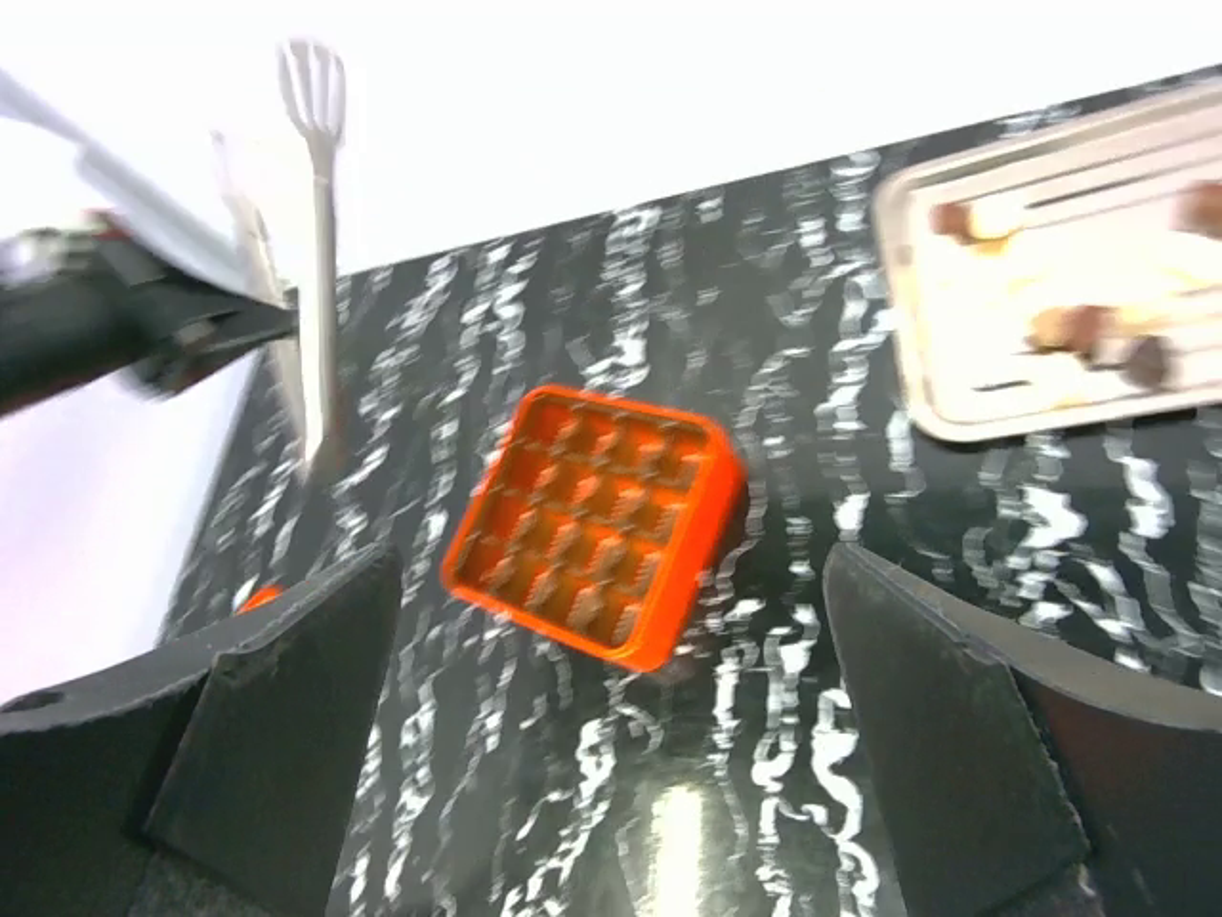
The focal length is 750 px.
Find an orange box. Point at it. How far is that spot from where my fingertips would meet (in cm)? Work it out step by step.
Where the fingertips would meet: at (609, 564), depth: about 14.9 cm
Orange box: at (592, 526), depth: about 59.9 cm
Forward = object depth - fingertip depth = 59.9 - 14.9 = 45.0 cm
Right of the fingertips: about -1.9 cm
Down from the fingertips: about 2.8 cm
Straight-line distance = sqrt(forward^2 + right^2 + down^2) = sqrt(45.0^2 + (-1.9)^2 + 2.8^2) = 45.1 cm
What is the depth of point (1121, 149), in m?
0.56
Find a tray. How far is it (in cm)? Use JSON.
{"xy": [1100, 180], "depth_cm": 55.4}
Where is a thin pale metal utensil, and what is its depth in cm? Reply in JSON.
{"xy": [325, 119], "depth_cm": 52.6}
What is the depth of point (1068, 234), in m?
0.55
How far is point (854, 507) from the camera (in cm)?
53.2
